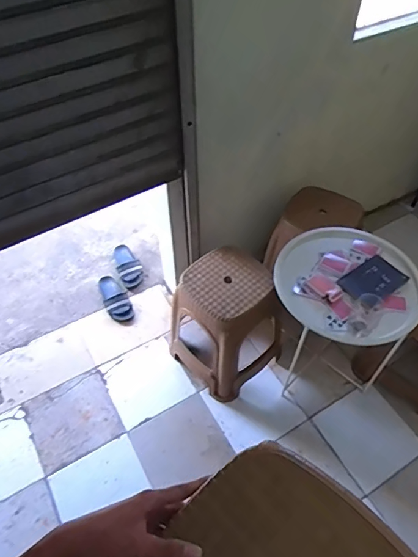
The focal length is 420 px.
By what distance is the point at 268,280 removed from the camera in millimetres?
1379

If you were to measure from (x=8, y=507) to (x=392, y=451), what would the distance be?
4.304ft

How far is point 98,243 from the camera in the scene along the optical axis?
6.919ft

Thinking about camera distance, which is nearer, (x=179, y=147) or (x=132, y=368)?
(x=179, y=147)

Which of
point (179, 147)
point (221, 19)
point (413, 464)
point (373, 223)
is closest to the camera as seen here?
point (221, 19)

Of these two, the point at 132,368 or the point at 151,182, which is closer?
the point at 151,182

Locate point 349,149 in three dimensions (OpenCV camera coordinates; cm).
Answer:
(57.9, -53.3, 173.4)

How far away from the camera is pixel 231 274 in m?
1.399

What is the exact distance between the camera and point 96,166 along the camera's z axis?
114.1 cm

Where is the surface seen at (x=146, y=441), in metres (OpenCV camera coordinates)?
(-0.223, 0.586, 1.511)

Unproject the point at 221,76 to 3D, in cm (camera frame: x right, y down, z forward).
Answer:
(3.5, -56.4, 116.9)

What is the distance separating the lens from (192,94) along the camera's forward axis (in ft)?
3.750

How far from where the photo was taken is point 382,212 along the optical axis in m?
2.218

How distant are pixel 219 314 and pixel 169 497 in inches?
33.11

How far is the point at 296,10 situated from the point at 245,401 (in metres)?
1.288

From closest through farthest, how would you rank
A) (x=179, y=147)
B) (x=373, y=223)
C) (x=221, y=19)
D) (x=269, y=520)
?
(x=269, y=520) < (x=221, y=19) < (x=179, y=147) < (x=373, y=223)

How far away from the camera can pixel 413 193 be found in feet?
7.290

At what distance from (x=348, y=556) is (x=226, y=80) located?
45.13 inches

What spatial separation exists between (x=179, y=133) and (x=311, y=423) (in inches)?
43.53

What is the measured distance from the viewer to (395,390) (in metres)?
1.545

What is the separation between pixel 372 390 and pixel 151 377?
845 millimetres

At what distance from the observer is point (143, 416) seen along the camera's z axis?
1552 millimetres

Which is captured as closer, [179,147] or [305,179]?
[179,147]
